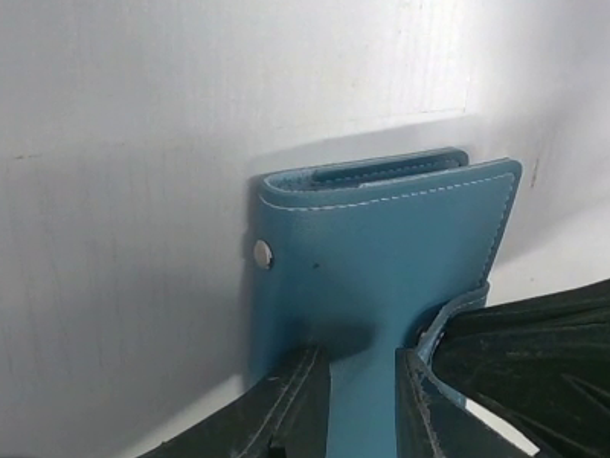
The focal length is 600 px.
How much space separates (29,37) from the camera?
9.9cm

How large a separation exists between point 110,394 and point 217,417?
0.151 feet

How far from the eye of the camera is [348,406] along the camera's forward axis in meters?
0.166

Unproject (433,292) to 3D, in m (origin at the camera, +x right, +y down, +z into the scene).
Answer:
(0.037, 0.018, 0.168)

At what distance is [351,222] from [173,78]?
4.9 centimetres

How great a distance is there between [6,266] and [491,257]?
12.7 cm

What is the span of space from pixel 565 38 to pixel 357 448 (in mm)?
146

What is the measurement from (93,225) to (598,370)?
12.1 cm

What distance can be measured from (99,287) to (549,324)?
0.368 feet

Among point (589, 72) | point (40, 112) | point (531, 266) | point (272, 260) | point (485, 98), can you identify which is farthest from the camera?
point (531, 266)

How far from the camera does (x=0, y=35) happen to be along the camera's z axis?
0.096 meters

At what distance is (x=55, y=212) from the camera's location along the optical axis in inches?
4.35

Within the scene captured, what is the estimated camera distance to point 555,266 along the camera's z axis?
0.821ft

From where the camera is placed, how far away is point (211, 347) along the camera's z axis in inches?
5.67

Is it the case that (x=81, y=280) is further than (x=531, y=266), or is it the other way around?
(x=531, y=266)

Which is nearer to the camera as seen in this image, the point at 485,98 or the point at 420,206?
the point at 420,206

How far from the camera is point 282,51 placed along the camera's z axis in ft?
0.418

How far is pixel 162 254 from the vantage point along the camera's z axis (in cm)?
12.7

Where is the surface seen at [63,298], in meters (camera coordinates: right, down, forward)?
(-0.045, 0.013, 0.117)

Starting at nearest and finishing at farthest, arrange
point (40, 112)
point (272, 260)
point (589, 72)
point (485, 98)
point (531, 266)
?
point (40, 112), point (272, 260), point (485, 98), point (589, 72), point (531, 266)

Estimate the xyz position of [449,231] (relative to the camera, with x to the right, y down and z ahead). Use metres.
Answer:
(0.039, 0.001, 0.159)

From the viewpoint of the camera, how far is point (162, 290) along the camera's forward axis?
0.130 metres
